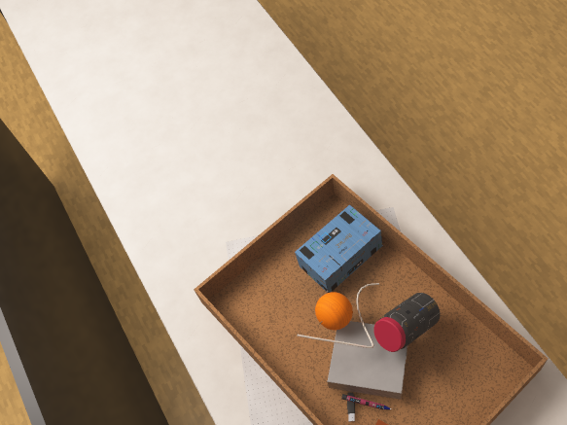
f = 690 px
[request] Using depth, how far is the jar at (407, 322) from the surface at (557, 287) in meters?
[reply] Roughly 1.33 meters
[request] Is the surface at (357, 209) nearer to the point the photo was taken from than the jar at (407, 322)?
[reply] No
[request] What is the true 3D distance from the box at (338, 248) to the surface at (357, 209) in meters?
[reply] Roughly 0.14 meters
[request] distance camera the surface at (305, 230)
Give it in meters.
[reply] Roughly 1.58 meters
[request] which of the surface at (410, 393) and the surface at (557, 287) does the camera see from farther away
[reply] The surface at (557, 287)
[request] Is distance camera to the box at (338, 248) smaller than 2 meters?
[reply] Yes
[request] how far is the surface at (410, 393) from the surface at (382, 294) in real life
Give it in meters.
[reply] Roughly 0.22 meters
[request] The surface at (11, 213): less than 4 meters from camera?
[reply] Yes
